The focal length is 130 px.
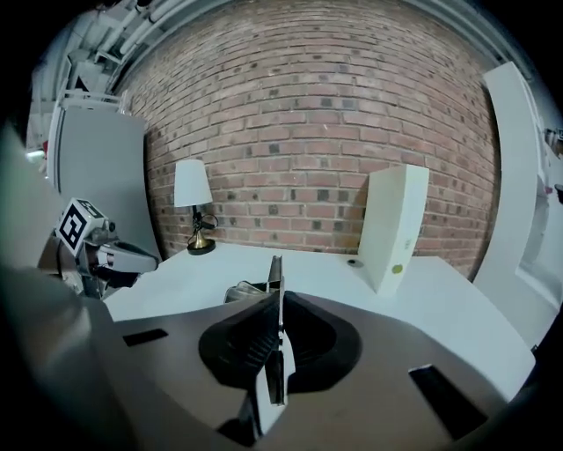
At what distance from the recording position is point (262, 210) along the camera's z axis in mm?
544

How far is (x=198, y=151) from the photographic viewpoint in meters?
0.517

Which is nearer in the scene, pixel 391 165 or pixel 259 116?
pixel 391 165

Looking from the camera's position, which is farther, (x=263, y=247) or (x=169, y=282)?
(x=263, y=247)

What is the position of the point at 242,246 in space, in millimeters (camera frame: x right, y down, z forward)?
(-189, 101, 599)

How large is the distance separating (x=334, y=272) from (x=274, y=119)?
59.4 cm

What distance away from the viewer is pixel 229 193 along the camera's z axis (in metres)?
0.550

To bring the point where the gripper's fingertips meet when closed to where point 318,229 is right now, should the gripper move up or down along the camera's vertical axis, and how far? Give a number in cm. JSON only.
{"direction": "up", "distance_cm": 3.4}

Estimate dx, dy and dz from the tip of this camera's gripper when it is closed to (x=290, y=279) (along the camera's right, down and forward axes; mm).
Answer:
(31, 112, 273)

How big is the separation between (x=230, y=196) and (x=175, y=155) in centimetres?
42.2

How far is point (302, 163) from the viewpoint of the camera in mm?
460

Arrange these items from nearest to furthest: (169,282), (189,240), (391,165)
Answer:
(169,282) → (391,165) → (189,240)

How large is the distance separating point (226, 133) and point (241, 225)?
40.8 cm

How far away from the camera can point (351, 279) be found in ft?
1.190

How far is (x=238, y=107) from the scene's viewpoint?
43.1 centimetres

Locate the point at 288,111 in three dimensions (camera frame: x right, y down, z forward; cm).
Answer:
(2.0, -42.7, 41.0)

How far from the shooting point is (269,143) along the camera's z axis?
0.460m

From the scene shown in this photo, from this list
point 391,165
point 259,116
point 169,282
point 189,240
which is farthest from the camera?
point 189,240

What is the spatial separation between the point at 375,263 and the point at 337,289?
134 millimetres

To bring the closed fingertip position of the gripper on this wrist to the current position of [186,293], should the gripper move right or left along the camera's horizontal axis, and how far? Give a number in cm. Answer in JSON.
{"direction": "left", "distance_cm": 26.6}

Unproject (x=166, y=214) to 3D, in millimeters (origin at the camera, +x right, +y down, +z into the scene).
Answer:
(-726, -63, 671)

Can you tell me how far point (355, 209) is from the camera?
468 mm

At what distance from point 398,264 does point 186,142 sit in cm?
95.3

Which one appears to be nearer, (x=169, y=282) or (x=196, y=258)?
(x=169, y=282)

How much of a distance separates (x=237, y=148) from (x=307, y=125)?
28.8 cm

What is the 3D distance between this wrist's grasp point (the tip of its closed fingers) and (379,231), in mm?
363

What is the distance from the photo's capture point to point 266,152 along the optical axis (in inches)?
18.59
